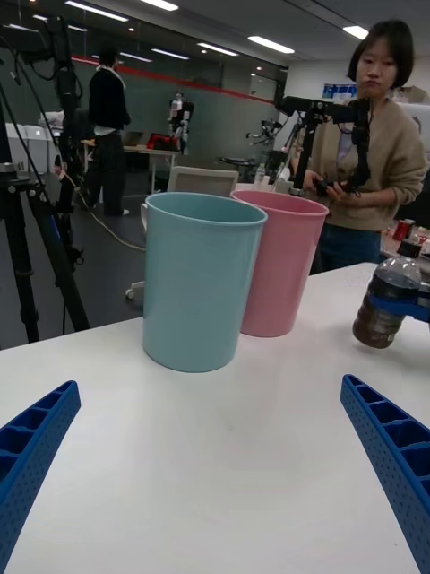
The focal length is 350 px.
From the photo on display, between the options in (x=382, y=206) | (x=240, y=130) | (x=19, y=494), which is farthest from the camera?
(x=240, y=130)

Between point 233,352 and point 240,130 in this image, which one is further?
point 240,130

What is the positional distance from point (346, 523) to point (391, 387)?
247 mm

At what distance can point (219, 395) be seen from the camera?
1.425ft

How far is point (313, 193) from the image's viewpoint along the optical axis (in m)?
1.334

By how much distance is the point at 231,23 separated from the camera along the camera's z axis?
4.856 metres

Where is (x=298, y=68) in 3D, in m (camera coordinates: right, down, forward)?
(1.384, -3.583, 5.681)

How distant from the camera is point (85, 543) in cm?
26.3

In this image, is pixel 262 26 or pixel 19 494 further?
pixel 262 26

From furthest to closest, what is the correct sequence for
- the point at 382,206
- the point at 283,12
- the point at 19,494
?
1. the point at 283,12
2. the point at 382,206
3. the point at 19,494

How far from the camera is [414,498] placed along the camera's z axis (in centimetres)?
10.0

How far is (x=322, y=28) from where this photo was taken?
4.716 m

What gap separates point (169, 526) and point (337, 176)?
50.82 inches

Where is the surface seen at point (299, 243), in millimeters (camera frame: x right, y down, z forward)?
(123, -65, 505)

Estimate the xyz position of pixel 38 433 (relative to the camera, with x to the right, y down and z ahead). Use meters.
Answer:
(-0.058, 0.048, 0.116)

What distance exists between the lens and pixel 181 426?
38.0 cm

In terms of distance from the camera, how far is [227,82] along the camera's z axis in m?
5.562

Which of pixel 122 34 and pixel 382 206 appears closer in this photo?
pixel 382 206

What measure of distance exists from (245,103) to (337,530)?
20.850 feet

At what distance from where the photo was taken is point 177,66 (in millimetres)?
5233

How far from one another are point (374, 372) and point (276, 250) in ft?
0.793

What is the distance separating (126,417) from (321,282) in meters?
0.624

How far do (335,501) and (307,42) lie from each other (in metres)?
6.228
